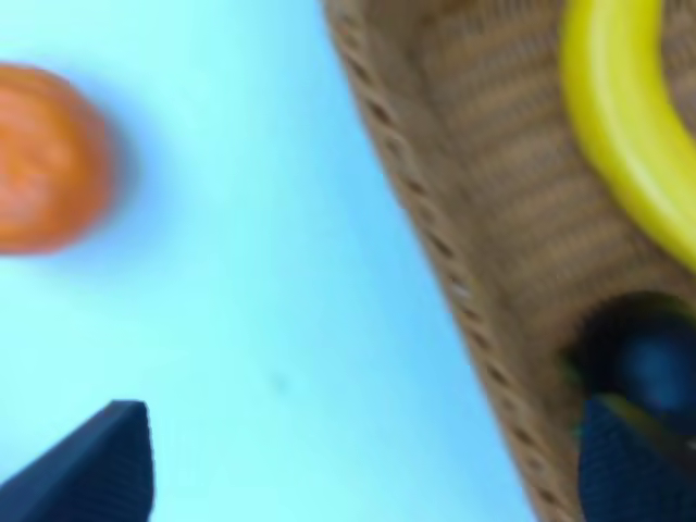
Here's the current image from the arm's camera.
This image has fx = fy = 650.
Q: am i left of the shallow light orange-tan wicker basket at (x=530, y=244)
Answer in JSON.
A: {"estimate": true}
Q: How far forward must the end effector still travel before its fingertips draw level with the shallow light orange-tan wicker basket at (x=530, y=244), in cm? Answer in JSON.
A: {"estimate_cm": 17.9}
